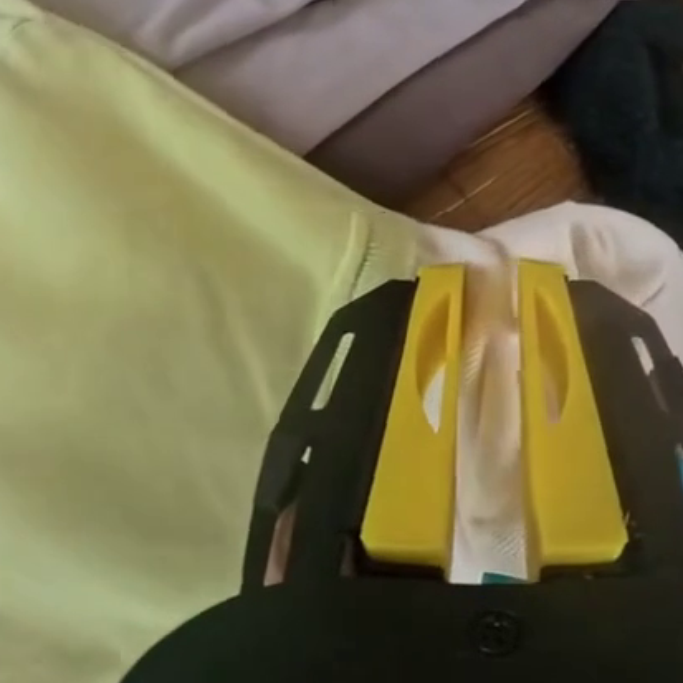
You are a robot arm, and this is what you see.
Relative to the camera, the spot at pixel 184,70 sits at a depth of 20 centimetres.
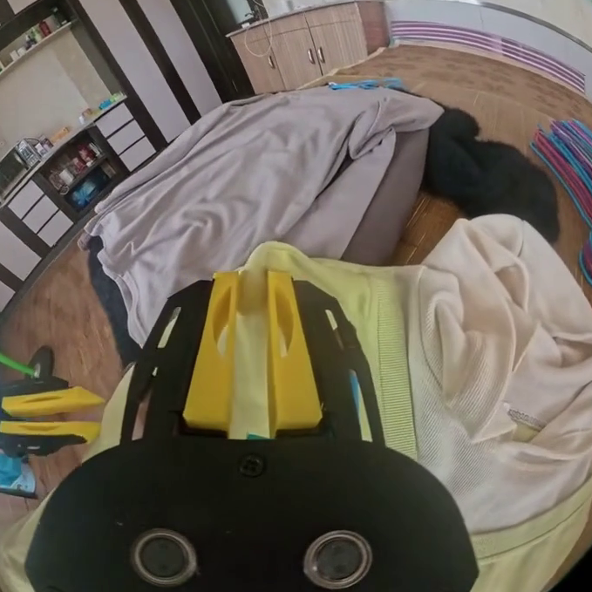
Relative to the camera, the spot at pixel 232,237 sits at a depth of 32 centimetres.
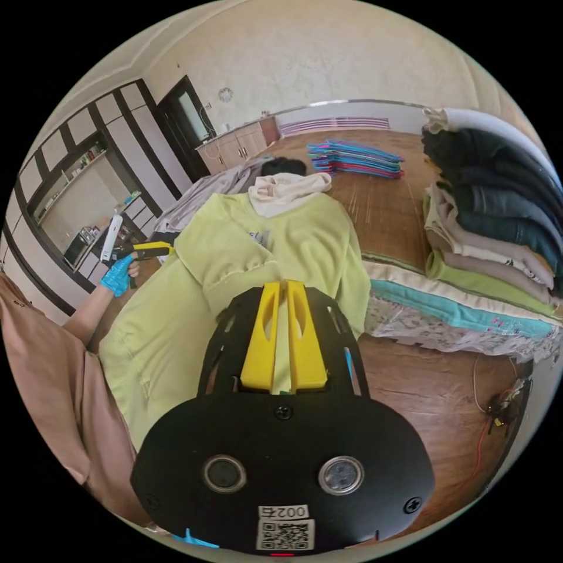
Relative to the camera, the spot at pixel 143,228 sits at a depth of 243 centimetres.
